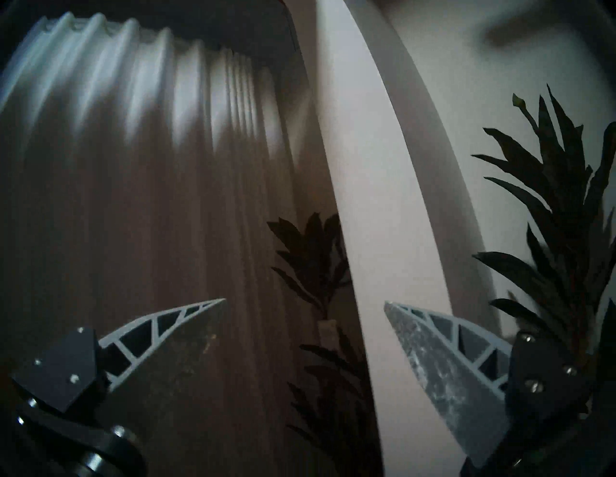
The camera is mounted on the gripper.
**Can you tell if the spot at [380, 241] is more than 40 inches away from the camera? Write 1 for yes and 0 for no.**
0

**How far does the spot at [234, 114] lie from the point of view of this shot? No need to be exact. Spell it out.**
fifty-three inches

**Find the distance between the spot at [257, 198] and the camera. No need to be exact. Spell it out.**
fifty inches

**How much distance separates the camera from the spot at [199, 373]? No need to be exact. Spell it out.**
thirty-three inches

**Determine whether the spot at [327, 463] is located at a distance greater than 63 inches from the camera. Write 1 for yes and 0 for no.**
0

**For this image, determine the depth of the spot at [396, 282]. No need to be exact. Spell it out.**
nineteen inches

